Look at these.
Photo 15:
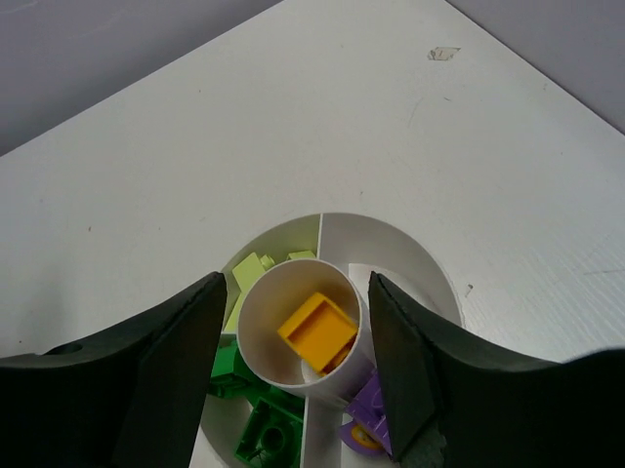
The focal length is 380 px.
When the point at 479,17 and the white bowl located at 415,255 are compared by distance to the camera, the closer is the white bowl located at 415,255.
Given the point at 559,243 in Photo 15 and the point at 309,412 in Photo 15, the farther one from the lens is the point at 559,243 in Photo 15.
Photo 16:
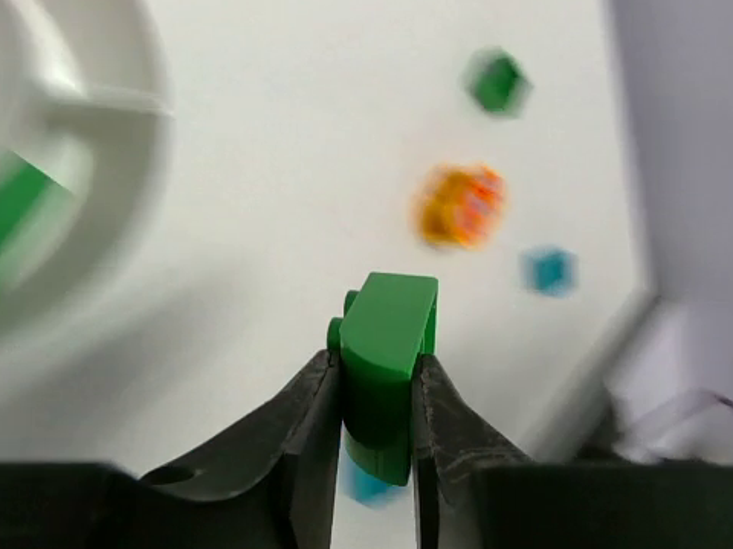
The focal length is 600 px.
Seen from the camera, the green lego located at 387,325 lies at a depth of 13.6 centimetres.
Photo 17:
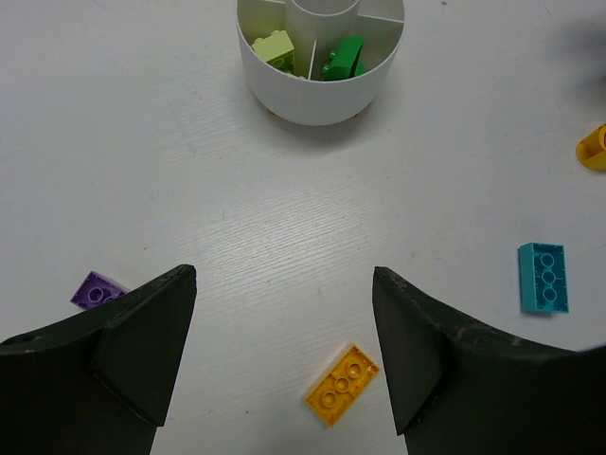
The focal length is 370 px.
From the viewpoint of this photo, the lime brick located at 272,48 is 31.1 centimetres away.
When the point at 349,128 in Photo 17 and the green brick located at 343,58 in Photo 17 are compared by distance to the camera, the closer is the green brick located at 343,58 in Photo 17.
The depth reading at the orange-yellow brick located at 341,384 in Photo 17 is 31.9 centimetres.
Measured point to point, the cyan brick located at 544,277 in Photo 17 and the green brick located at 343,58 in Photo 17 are 27.4 centimetres apart.
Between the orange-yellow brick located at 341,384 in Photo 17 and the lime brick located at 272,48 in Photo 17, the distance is 29.1 centimetres.
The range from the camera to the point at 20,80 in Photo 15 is 56.0 centimetres.
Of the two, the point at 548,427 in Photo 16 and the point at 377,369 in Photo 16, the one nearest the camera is the point at 377,369 in Photo 16.
